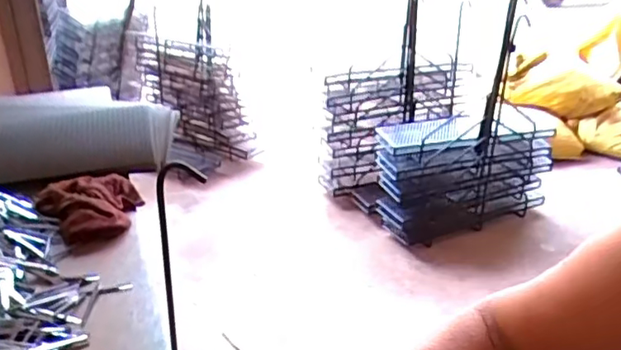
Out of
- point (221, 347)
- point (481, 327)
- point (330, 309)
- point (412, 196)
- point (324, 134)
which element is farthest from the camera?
point (324, 134)

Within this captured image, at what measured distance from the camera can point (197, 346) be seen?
136.0 cm

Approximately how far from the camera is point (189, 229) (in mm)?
1786

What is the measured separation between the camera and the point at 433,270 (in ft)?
5.49

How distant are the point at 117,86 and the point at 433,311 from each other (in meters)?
1.79

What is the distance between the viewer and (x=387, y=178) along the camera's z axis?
1.78m

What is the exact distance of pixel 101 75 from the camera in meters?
2.53

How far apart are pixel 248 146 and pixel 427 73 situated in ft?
2.28

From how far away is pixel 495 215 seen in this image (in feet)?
6.05

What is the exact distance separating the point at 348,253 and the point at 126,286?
47.00 inches

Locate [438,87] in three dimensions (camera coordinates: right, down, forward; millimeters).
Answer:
(446, -305, 2007)

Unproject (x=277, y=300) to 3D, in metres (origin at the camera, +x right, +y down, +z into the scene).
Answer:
(-0.095, 0.357, 1.624)

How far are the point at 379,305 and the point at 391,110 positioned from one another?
0.70 meters

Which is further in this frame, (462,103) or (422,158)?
(462,103)

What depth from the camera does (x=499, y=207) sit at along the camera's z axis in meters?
1.85

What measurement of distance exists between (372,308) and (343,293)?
4.31 inches

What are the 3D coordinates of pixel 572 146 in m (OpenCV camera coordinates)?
(1.042, -0.113, 2.278)

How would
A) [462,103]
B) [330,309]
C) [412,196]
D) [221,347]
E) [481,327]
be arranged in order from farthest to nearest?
[462,103], [412,196], [330,309], [221,347], [481,327]

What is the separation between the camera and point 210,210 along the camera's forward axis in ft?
6.31

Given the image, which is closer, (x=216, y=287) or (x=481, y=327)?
(x=481, y=327)

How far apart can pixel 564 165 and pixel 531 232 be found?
1.441 feet

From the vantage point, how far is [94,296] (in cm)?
68.4
